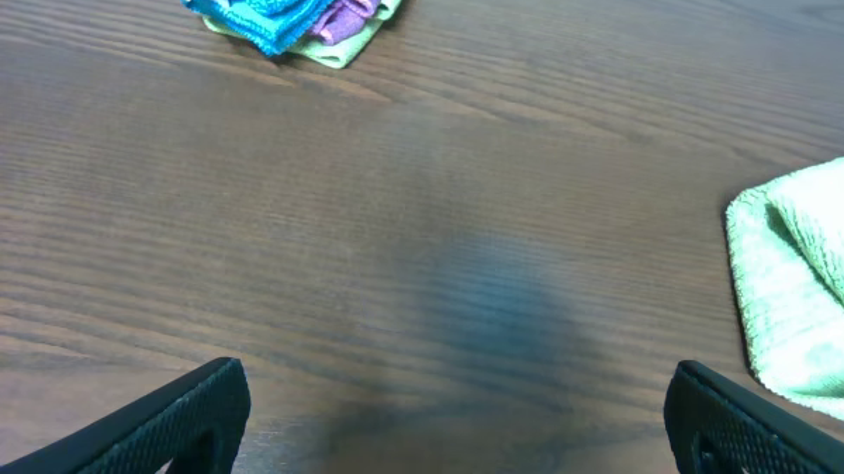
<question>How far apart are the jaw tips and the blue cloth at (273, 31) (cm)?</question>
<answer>24.1</answer>
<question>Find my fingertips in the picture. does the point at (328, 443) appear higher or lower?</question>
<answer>lower</answer>
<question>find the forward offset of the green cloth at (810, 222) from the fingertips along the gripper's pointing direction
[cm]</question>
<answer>16.1</answer>
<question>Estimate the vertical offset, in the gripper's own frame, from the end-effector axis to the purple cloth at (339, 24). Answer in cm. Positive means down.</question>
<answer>-5.7</answer>
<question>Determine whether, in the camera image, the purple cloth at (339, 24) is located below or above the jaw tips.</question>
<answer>above</answer>
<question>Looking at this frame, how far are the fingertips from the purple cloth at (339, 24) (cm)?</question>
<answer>26.6</answer>
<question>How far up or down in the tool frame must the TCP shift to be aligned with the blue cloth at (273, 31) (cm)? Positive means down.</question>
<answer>-5.6</answer>
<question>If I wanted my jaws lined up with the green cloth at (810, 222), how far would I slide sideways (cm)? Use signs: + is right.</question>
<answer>20.4</answer>
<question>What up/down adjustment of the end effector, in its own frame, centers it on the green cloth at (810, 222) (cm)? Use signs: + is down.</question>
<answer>4.2</answer>
